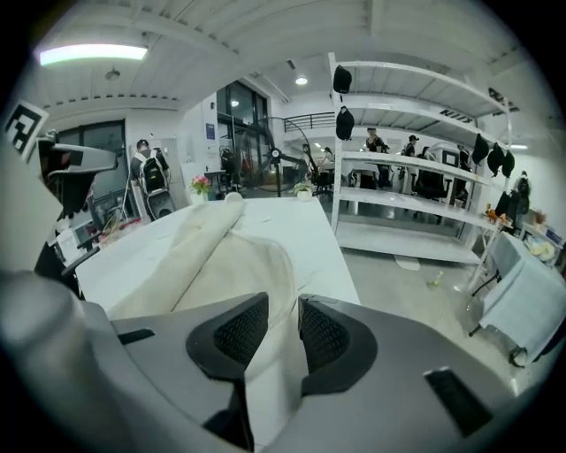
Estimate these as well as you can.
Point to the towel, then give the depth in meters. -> column 222, row 257, 0.23 metres
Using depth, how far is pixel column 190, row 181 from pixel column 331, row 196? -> 3.05 metres.
